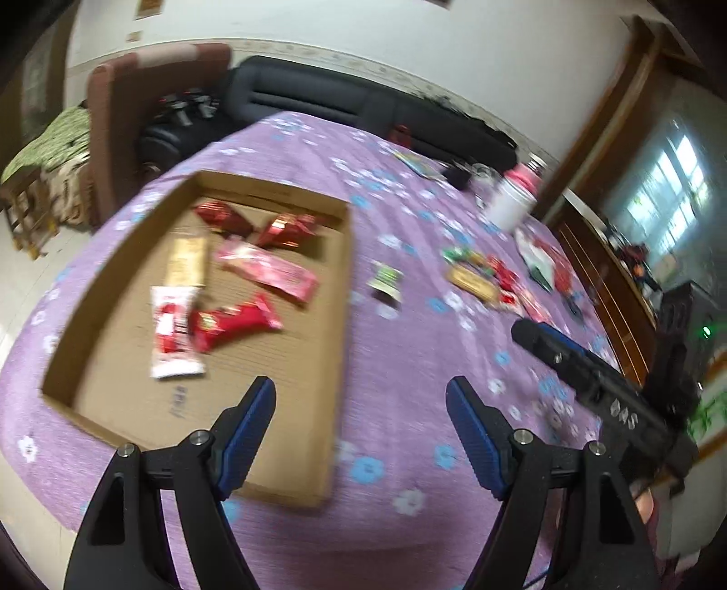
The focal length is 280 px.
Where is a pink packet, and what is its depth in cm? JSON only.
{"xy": [267, 272], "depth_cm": 23.7}
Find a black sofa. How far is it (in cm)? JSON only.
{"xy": [363, 109], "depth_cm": 122.3}
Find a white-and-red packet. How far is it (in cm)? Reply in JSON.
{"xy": [172, 331], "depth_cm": 16.4}
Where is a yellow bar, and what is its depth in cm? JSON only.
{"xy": [186, 261], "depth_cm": 21.7}
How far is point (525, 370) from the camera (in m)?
0.304
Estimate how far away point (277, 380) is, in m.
0.198
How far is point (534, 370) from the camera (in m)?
0.310
